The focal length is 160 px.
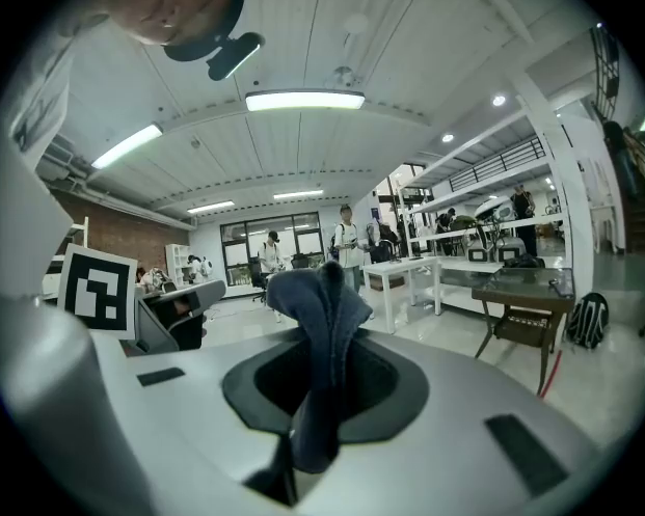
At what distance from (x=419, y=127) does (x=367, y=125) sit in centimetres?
92.1

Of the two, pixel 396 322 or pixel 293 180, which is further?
pixel 293 180

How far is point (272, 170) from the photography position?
10.001 ft

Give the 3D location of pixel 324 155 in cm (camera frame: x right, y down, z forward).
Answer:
(2.8, -203.6, 276.9)

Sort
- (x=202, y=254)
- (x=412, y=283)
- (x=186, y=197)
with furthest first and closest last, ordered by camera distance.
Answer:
(x=202, y=254) > (x=186, y=197) > (x=412, y=283)

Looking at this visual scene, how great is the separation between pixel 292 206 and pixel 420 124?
426.9cm

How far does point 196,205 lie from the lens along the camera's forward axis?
142.98 inches

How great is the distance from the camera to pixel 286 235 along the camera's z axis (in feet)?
16.870

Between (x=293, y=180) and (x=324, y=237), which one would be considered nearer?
(x=293, y=180)

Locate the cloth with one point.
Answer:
[322, 323]

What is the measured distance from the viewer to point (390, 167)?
126.55 inches

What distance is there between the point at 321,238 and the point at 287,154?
3.101m

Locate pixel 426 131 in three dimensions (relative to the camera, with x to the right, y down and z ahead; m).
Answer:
(1.797, -2.205, 1.945)

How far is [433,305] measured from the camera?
79.54 inches

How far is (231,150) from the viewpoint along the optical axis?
6.860 feet

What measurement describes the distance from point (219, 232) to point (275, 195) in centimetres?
258.5

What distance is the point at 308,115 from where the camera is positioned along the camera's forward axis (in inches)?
67.26

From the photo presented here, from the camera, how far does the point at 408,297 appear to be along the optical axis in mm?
2629
